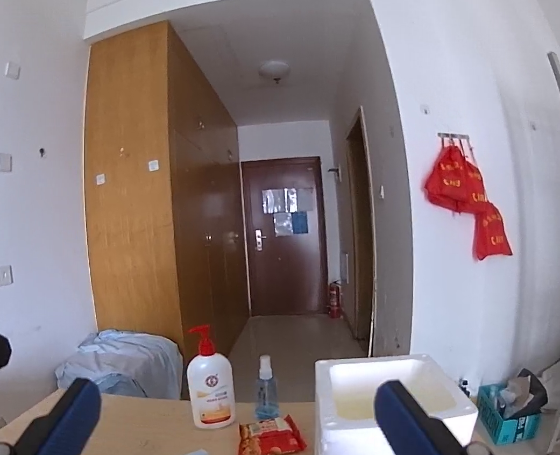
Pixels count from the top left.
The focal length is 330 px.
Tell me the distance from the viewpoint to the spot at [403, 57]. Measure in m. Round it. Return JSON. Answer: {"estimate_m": 1.6}
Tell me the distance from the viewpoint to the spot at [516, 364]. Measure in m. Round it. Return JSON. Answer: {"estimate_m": 1.5}
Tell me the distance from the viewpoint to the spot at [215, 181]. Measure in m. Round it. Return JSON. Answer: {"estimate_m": 2.9}
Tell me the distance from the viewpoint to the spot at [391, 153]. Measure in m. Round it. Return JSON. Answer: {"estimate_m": 1.8}
